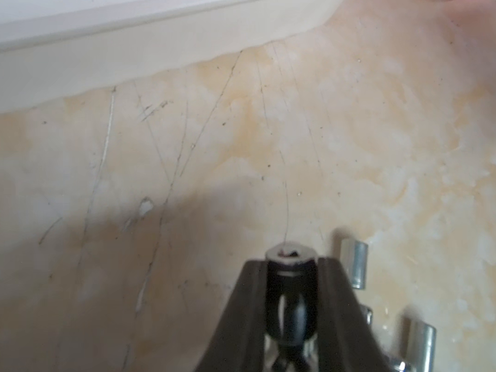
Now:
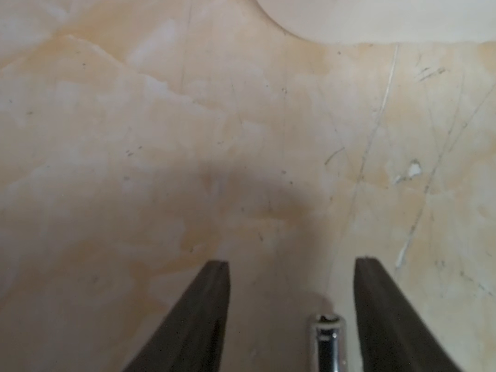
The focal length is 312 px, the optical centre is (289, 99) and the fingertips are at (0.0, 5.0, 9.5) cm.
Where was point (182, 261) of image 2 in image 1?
out of view
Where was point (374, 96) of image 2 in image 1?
[92, 152]
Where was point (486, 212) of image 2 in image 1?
[223, 217]
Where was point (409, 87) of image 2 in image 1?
[131, 130]
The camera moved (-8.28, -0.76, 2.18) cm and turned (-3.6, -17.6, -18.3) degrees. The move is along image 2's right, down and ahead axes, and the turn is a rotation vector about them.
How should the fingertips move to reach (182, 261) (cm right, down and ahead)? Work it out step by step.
In image 1: out of view, so can't triangulate
Depth ≈ 11.4 cm
Right of the camera ≈ -3.9 cm
Down from the camera ≈ 5.6 cm
Offset = (right, down, depth) − fingertips = (-3.9, 5.6, 11.4) − (0.0, 5.0, 9.5) = (-3.9, 0.6, 1.9) cm
Would closing now pinch that exact spot? maybe
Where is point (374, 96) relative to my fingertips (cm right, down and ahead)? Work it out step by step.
In image 1: (92, 152)
Lens distortion: small
Corrected for the turn = (92, 152) rotated by (3.6, 17.6, 18.3) degrees = (204, 85)
Disparity in x = 204 − 374 = -170 px
Pixels from centre = 204 − 289 = -85 px
Depth = (focal length × move right − pixels from centre × move ahead) / disparity = (312 × (-8.28) − (-85) × 2.18) / (-170) = (-2583.36 − (-185.3)) / (-170) = -2398.06 / (-170) = 14.1 cm
Right of the camera = (x − centre x) × depth / focal length = (374 − 289) × 14.1 / 312 = 3.8 cm
Down from the camera = (y − centre y) × depth / focal length = (96 − 99) × 14.1 / 312 = -0.1 cm
Offset = (right, down, depth) − fingertips = (3.8, -0.1, 14.1) − (0.0, 5.0, 9.5) = (3.8, -5.1, 4.6) cm
Would closing now pinch that exact spot? no
